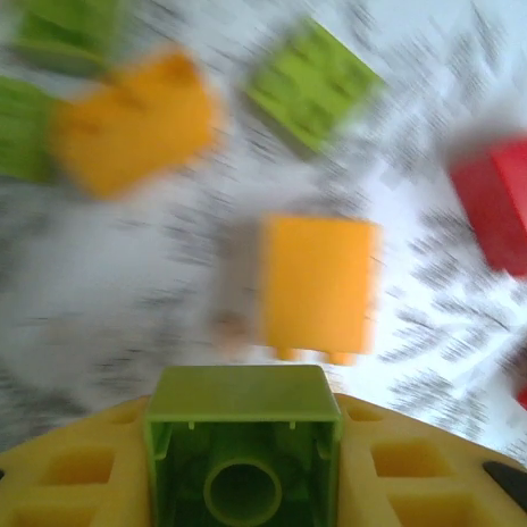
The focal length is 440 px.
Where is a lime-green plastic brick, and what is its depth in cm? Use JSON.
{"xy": [243, 438], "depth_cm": 8.0}
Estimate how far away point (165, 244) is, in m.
0.163
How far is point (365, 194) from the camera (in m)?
0.157
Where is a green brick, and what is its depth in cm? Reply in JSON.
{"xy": [0, 124], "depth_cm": 14.5}
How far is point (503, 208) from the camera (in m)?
0.131
